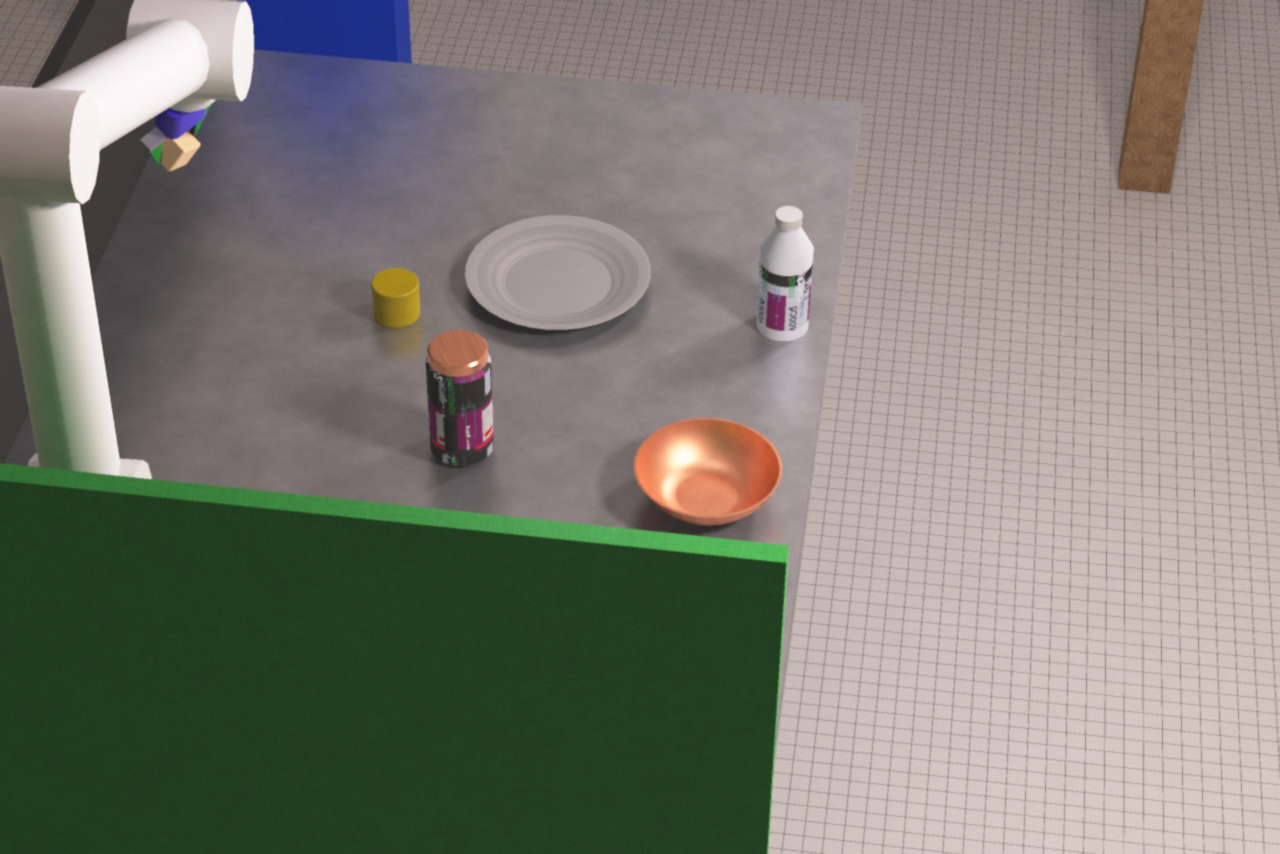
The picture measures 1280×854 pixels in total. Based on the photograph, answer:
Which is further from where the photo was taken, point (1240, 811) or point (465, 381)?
point (1240, 811)

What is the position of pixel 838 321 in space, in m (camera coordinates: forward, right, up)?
(4.369, 0.326, 0.173)

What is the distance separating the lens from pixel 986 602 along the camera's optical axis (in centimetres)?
388.5

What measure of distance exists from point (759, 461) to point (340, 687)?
0.739 meters

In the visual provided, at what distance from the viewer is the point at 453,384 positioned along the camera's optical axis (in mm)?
2812

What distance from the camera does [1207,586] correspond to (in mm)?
3915

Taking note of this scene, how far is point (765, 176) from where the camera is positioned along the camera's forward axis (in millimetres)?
3306

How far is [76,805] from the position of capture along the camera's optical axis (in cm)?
242.4

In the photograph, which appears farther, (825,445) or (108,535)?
(825,445)

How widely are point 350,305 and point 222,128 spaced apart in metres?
0.403

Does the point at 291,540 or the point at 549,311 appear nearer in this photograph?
the point at 291,540

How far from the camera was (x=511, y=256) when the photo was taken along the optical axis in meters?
3.167

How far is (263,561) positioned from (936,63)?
2.999 metres

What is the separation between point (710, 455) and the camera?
2.896 metres

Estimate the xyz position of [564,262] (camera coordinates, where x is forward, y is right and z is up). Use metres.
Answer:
(3.164, -0.090, 0.196)

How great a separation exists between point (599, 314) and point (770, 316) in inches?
7.82

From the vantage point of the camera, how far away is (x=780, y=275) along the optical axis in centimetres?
300.2
